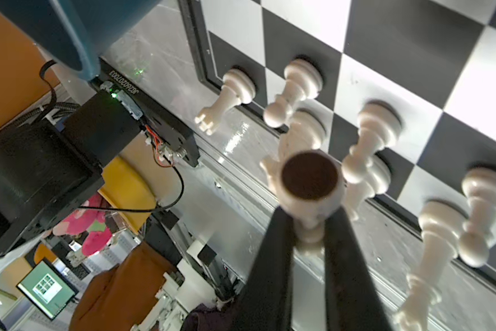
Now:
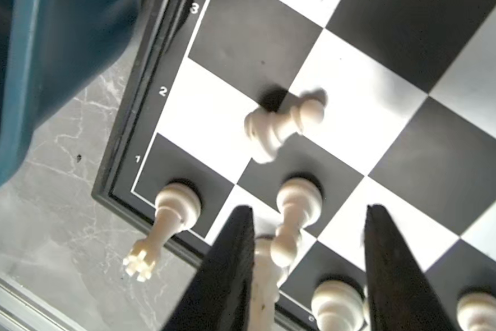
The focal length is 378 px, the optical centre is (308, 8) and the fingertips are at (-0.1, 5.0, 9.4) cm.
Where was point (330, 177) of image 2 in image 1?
[321, 57]
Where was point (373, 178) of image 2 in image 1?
[349, 55]
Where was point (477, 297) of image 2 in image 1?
[480, 172]
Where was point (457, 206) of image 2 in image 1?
[429, 79]
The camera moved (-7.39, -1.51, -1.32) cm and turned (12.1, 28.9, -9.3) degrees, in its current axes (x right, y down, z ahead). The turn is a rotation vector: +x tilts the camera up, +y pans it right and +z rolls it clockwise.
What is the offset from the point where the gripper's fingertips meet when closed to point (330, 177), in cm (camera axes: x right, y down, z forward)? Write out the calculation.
Same point in image 1: (321, 57)
Lens distortion: small
With the camera's turn undone = (321, 57) rotated by (-12.1, -28.9, 9.3) degrees = (93, 140)
Parallax in x = 93 - 330 = -237 px
Pixels from centre = 93 - 308 = -215 px
Depth = (focal length * move right - pixels from centre * move ahead) / parallax = (378 * (-7.39) - (-215) * (-1.32)) / (-237) = (-2793.42 - 283.8) / (-237) = -3077.22 / (-237) = 13.0 cm
Right of the camera: about 0.8 cm
Down from the camera: about 5.4 cm
Offset = (right, down, depth) - fingertips = (0.8, 5.4, 13.0) - (-0.1, 5.0, 9.4) = (0.9, 0.4, 3.6) cm
Between the fingers? no
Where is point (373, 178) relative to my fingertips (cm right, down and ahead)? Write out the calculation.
Same point in image 1: (349, 55)
Lens distortion: small
With the camera's turn undone = (349, 55) rotated by (-12.1, -28.9, 9.3) degrees = (129, 139)
Parallax in x = 129 - 373 = -244 px
Pixels from centre = 129 - 308 = -179 px
Depth = (focal length * move right - pixels from centre * move ahead) / parallax = (378 * (-7.39) - (-179) * (-1.32)) / (-244) = (-2793.42 - 236.28) / (-244) = -3029.7 / (-244) = 12.4 cm
Right of the camera: about 2.2 cm
Down from the camera: about 5.2 cm
Offset = (right, down, depth) - fingertips = (2.2, 5.2, 12.4) - (-0.1, 5.0, 9.4) = (2.3, 0.2, 3.0) cm
Between the fingers? no
